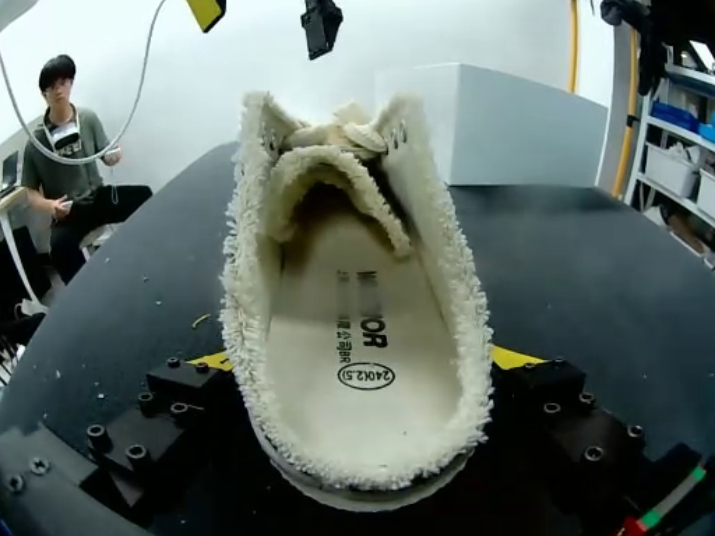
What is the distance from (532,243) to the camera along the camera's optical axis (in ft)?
0.682

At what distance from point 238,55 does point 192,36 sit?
1.014 ft

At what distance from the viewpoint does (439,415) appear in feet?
0.235

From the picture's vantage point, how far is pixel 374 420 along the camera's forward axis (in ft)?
0.240

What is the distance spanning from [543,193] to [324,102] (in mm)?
1260

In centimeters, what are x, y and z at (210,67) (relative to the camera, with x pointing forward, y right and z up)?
(108.1, -75.3, 97.4)

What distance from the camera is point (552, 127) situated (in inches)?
11.27

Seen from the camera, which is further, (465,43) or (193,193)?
(465,43)

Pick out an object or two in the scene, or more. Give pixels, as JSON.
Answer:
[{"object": "cream insole", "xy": [360, 332]}, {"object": "tongue", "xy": [327, 169]}]

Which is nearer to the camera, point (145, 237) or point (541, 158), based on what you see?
point (145, 237)

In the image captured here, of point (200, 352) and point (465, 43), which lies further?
point (465, 43)

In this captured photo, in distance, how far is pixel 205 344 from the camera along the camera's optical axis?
0.418 feet

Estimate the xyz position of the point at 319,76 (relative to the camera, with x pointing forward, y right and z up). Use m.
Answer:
(1.194, -0.195, 0.916)

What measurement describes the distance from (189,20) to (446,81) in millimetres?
1556

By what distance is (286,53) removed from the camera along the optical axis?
3.634ft

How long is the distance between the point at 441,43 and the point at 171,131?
1.501 meters

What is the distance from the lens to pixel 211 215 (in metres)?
0.250

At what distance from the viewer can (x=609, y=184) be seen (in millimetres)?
1452
